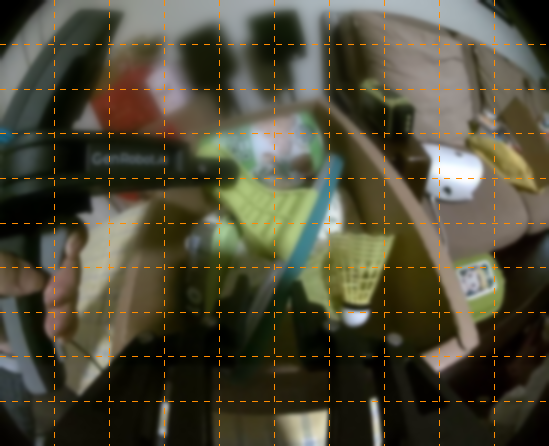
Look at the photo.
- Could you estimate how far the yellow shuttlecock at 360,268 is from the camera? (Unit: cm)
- ~14.0 cm
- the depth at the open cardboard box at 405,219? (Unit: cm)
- ~12.5 cm
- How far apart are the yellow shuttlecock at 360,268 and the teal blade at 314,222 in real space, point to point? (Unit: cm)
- ~5.0 cm
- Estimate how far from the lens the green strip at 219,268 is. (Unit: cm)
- ~17.2 cm
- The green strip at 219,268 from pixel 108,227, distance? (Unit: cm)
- ~39.8 cm
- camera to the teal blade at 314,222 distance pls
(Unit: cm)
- ~15.9 cm
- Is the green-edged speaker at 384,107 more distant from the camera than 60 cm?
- nope
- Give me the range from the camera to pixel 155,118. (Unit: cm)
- ~56.4 cm
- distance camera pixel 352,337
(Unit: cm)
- ~6.6 cm
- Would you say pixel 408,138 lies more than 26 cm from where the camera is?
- yep
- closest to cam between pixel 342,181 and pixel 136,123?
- pixel 342,181
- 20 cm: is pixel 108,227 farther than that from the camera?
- yep
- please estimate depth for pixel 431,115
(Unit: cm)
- ~49.3 cm
